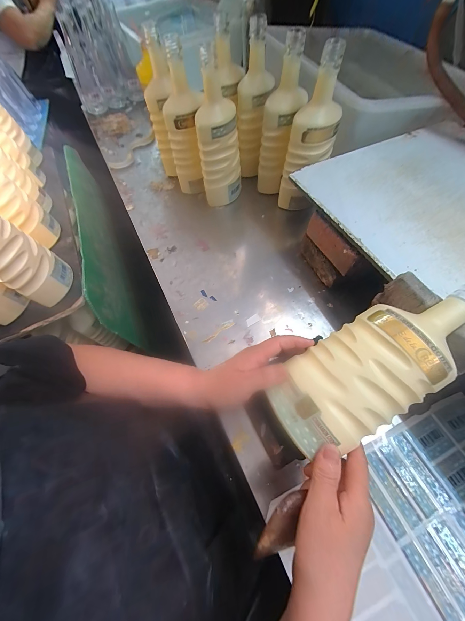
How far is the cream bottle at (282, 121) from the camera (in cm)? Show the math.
Opposite edges: (305, 31), (257, 190)
Actual span ~ 34.4 cm
Apparent span = sqrt((305 - 257)**2 + (190 - 31)**2) = 166 px
Focal length ~ 220 px
Distance from the camera = focal length * actual span / apparent span = 220 * 34.4 / 166 = 45.6 cm
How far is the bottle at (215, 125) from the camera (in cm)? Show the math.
Opposite edges: (209, 43), (222, 206)
Actual span ~ 33.5 cm
Apparent span = sqrt((222 - 209)**2 + (206 - 43)**2) = 164 px
Distance from the camera = focal length * actual span / apparent span = 220 * 33.5 / 164 = 44.9 cm
